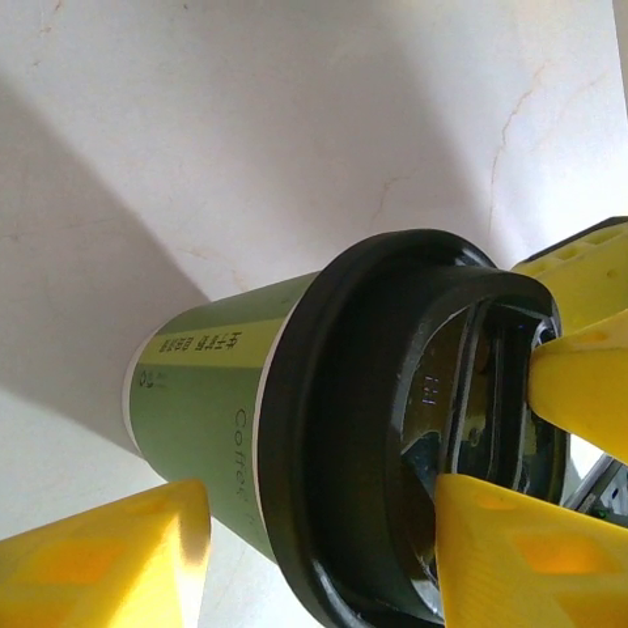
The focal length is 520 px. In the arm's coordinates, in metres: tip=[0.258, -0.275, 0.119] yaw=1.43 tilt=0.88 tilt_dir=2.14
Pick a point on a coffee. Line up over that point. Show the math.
Coffee: at (217, 394)
Going straight down, the gripper lands at: (316, 504)
Gap right in the image ~ -0.005 m
Gap up in the image ~ 0.019 m
Image right, in the arm's axes = (cos(yaw), sin(yaw)) = (cos(1.43), sin(1.43)) = (0.140, 0.990)
Image up, in the arm's axes = (-sin(yaw), cos(yaw)) = (-0.990, 0.140)
Move = gap right * image right + gap up * image up = -0.005 * (0.140, 0.990) + 0.019 * (-0.990, 0.140) = (-0.020, -0.002) m
Target = tip + move = (0.258, -0.275) + (-0.020, -0.002) = (0.238, -0.277) m
Distance to move = sqrt((-0.020)**2 + (-0.002)**2) = 0.02010 m
Lined up already (within 0.02 m)? 0.02010 >= 0.02, so no
